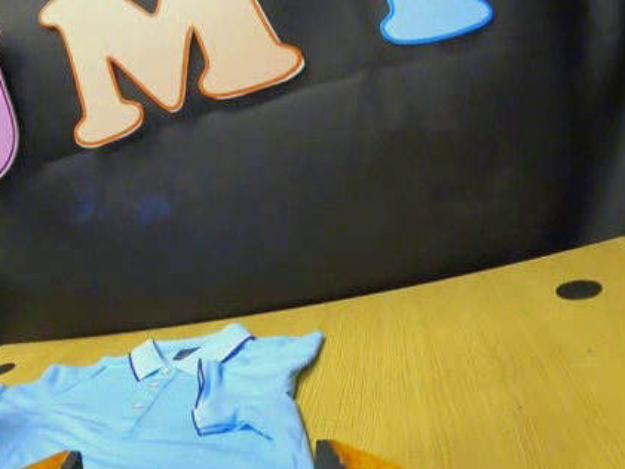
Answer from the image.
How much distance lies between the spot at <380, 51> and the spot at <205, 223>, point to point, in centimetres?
37.6 cm

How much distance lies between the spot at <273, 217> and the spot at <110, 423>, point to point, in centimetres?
38.1 cm

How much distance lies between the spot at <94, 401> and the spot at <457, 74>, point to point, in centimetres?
66.3 cm

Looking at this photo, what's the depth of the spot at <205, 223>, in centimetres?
67.8 cm

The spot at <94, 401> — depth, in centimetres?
47.6 cm

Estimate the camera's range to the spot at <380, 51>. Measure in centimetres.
60.9 cm

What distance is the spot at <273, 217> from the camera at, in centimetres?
66.9 cm

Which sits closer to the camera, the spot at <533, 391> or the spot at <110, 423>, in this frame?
the spot at <533, 391>

